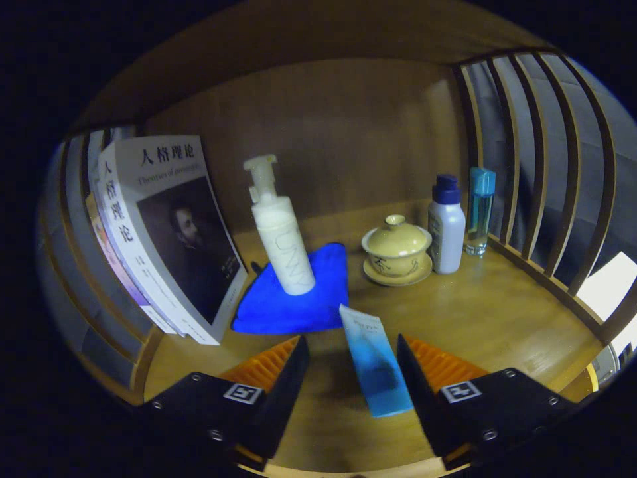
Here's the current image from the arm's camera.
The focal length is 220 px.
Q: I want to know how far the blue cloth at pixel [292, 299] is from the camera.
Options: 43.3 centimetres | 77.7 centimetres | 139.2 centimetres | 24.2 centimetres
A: 24.2 centimetres
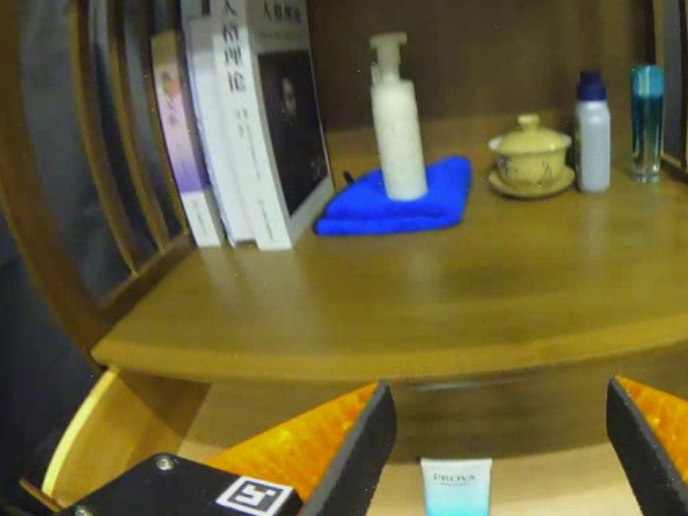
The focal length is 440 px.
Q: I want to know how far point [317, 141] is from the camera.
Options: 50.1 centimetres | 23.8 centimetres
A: 50.1 centimetres
